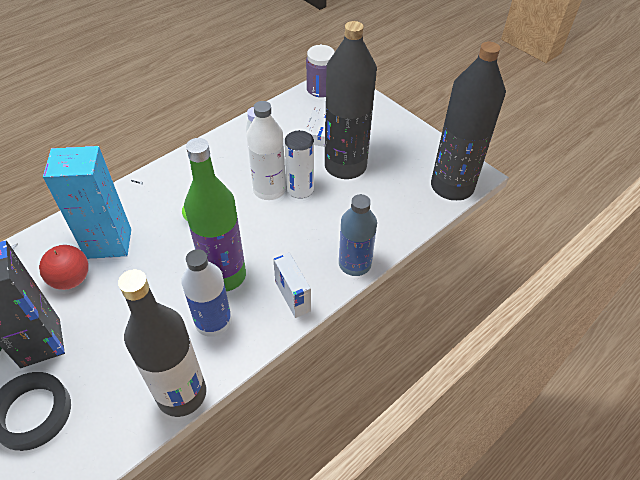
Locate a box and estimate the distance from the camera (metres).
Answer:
(88, 201), 0.909 metres

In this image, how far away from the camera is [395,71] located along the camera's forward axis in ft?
7.908

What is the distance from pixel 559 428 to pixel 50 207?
169.2 centimetres

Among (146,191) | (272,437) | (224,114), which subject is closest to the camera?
(146,191)

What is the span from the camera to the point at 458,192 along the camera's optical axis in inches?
43.34

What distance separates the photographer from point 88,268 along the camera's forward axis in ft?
3.227

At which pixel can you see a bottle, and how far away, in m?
(469, 126), 0.975 m

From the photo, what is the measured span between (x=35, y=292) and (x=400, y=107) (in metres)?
0.840

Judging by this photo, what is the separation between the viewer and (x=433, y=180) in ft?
3.693

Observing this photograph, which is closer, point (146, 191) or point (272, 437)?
point (146, 191)

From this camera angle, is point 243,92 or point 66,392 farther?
point 243,92

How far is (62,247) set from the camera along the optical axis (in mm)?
954

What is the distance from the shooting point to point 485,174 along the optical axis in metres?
1.165

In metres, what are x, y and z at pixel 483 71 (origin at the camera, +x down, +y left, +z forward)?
(-0.270, -0.262, 0.917)

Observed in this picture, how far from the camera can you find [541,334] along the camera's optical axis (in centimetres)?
64.9

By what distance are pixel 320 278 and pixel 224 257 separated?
18.3 centimetres

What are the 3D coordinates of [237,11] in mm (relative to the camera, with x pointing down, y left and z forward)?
(-1073, 387, 2689)

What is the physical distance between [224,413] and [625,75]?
6.961 ft

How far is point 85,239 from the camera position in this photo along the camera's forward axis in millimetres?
981
